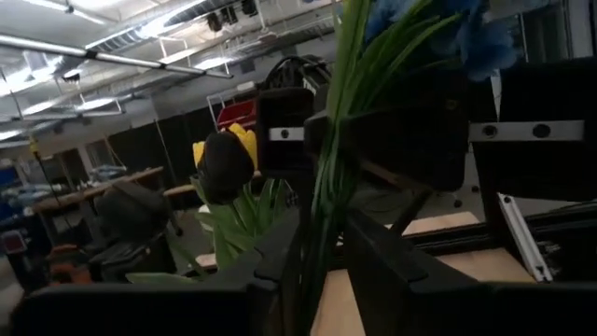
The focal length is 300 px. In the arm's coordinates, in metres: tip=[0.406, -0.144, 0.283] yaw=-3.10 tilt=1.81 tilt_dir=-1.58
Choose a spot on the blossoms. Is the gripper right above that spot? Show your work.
Blossoms: at (338, 105)
Where the gripper would land: (328, 223)
Gap right in the picture ~ 0.014 m
Gap up in the picture ~ 0.014 m
Picture right, in the arm's axes = (cos(yaw), sin(yaw)) = (cos(-3.10), sin(-3.10)) = (-0.999, -0.042)
Picture up, in the arm's axes = (-sin(yaw), cos(yaw)) = (0.042, -0.999)
Move = gap right * picture right + gap up * picture up = 0.014 * (-0.999, -0.042) + 0.014 * (0.042, -0.999) = (-0.013, -0.015) m
Goal = tip + move = (0.406, -0.144) + (-0.013, -0.015) = (0.393, -0.159) m
Length of the move = sqrt((-0.013)**2 + (-0.015)**2) = 0.01985 m
Lined up (within 0.02 m)? 0.01985 < 0.02, so yes
